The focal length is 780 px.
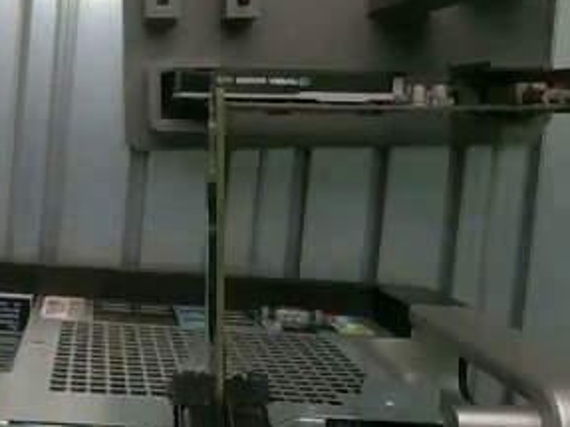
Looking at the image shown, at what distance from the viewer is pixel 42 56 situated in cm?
35.2

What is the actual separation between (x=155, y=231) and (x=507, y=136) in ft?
0.597

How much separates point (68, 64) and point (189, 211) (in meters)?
0.091

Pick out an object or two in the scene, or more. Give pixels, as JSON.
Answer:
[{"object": "ram", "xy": [221, 233]}]

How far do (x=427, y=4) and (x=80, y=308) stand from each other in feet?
0.650

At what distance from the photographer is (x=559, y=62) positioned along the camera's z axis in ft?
1.355

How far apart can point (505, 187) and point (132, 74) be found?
19.8 centimetres

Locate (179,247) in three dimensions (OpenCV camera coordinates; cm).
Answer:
(-5.1, 1.6, 37.7)

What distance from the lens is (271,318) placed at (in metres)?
0.360

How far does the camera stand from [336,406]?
0.252 m

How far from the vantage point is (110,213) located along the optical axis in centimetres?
36.7

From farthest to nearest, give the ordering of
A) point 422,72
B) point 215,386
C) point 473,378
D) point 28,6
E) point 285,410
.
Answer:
point 422,72 → point 28,6 → point 473,378 → point 285,410 → point 215,386

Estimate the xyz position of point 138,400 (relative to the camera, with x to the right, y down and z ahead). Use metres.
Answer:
(-0.044, 0.056, 0.234)

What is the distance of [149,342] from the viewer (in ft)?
0.983

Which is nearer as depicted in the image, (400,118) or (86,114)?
(86,114)

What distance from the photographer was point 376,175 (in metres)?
0.399

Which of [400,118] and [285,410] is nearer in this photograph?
[285,410]

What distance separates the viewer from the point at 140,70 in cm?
35.5
